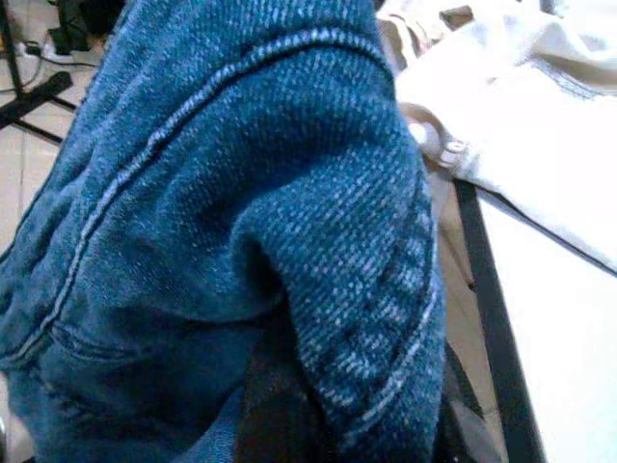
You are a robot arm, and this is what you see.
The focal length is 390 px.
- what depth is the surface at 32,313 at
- 11.9 centimeters
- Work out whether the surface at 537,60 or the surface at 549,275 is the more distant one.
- the surface at 537,60
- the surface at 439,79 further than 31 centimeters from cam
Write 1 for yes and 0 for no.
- 0
